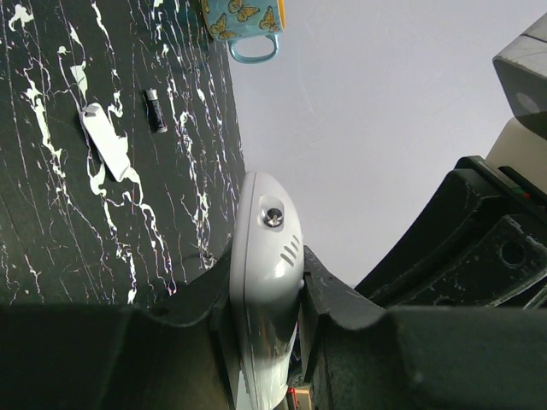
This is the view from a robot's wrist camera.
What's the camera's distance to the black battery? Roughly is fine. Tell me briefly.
Around 13 inches.
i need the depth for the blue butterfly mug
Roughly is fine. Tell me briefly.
Estimated at 19 inches.
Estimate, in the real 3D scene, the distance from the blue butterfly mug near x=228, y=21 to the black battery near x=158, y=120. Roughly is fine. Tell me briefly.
About 10 inches.
